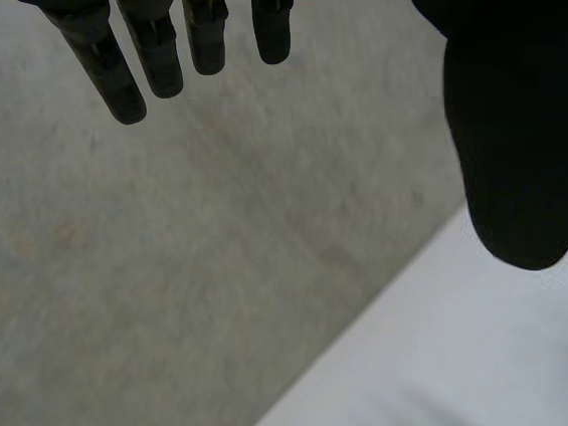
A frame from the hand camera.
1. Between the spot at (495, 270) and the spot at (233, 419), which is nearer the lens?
The spot at (495, 270)
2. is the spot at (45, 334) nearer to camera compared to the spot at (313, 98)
Yes
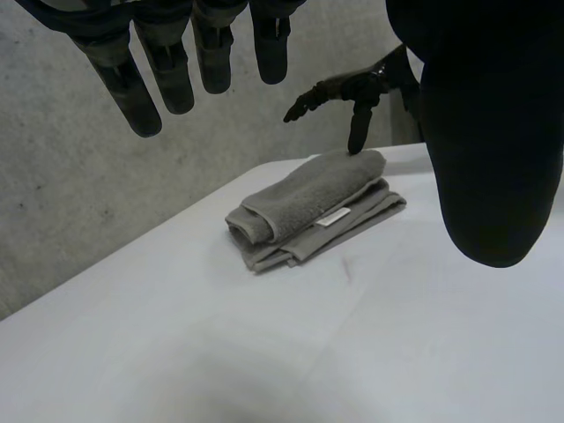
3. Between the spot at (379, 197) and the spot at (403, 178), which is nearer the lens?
The spot at (379, 197)
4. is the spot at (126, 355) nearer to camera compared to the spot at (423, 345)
No
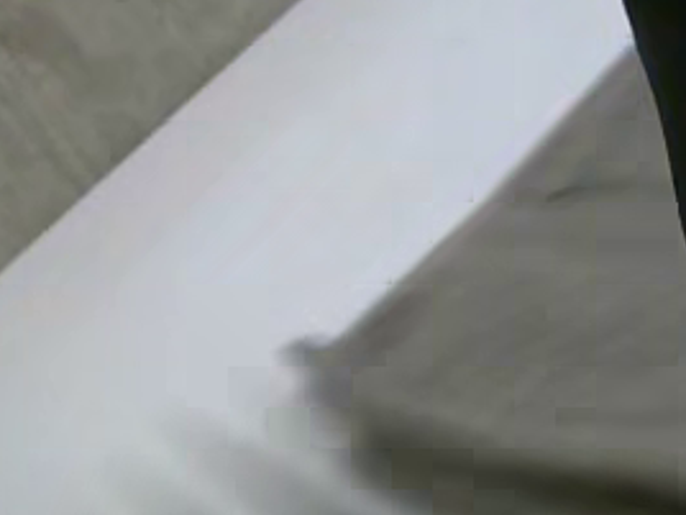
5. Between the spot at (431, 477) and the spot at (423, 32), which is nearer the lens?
The spot at (431, 477)
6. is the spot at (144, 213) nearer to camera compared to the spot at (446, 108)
No
